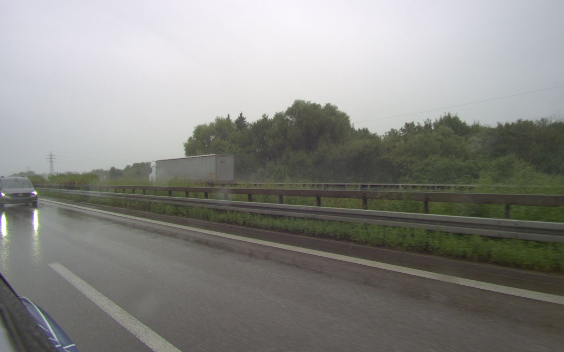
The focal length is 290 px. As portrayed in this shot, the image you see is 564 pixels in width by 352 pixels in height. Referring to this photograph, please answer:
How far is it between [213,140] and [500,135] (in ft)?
169

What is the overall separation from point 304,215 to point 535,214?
458 centimetres

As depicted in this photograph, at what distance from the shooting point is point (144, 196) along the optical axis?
45.2ft

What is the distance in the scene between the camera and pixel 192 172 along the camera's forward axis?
34.4 metres

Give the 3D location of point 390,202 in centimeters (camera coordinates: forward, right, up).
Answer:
(631, 244, -57)

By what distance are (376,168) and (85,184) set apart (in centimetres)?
2631

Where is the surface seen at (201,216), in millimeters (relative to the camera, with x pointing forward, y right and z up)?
(10474, -2737, -1436)

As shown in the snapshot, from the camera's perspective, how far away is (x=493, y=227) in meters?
5.03

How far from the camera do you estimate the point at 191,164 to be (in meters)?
34.8

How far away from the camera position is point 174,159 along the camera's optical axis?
37405 millimetres

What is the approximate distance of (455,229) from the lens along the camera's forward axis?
5373 millimetres

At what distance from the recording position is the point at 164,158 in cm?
3886

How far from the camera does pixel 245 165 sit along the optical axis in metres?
31.8

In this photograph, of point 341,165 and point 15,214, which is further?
point 341,165

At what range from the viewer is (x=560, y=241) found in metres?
4.43

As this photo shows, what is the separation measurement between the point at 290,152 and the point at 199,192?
34292mm

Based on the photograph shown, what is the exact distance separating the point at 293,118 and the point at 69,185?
35452 millimetres

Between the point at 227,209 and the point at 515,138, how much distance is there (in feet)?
167

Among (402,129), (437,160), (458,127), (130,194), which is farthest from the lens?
(402,129)

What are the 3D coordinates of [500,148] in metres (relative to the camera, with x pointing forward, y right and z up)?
(43.20, 32.84, 3.78)

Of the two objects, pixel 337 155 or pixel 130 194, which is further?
pixel 337 155

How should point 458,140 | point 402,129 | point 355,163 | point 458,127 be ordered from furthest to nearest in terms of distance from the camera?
point 402,129 → point 458,127 → point 458,140 → point 355,163
